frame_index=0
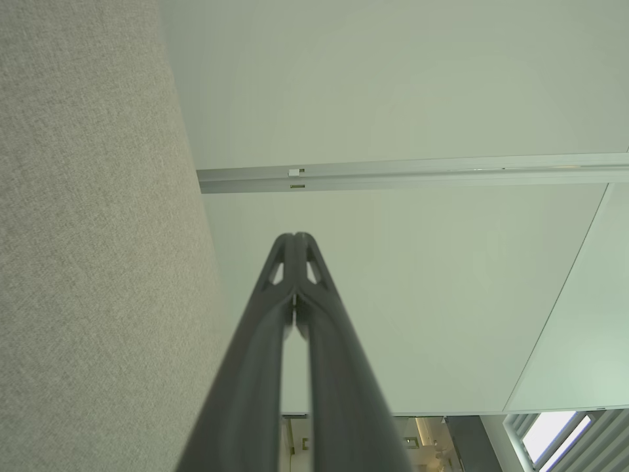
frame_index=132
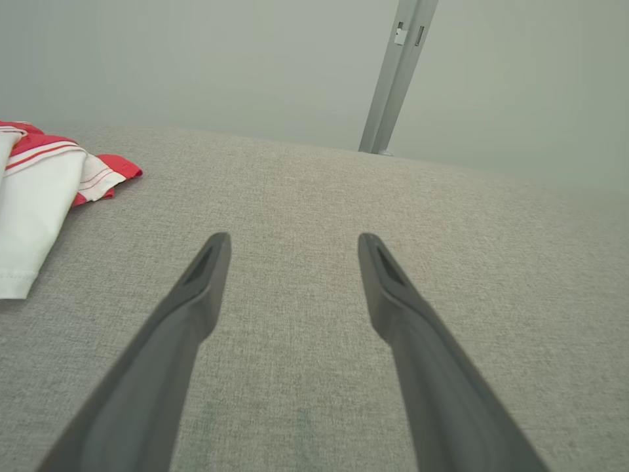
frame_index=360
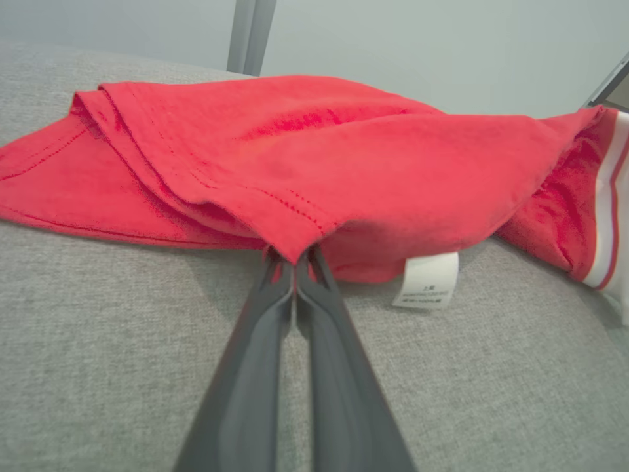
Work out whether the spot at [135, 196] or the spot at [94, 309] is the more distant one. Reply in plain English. In this photo, of the spot at [135, 196] and the spot at [94, 309], the more distant one is the spot at [135, 196].
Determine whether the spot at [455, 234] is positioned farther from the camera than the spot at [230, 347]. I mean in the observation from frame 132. Yes
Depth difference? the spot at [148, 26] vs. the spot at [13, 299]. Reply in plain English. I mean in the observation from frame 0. Along the optical axis, the spot at [148, 26] is offset behind the spot at [13, 299] by 13.1 centimeters.
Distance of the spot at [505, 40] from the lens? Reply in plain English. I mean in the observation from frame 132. The z-distance from the camera to the spot at [505, 40] is 62.2 centimeters.
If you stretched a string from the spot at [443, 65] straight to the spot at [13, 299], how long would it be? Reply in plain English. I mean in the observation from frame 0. The distance separating the spot at [443, 65] and the spot at [13, 299] is roughly 66.8 centimeters.
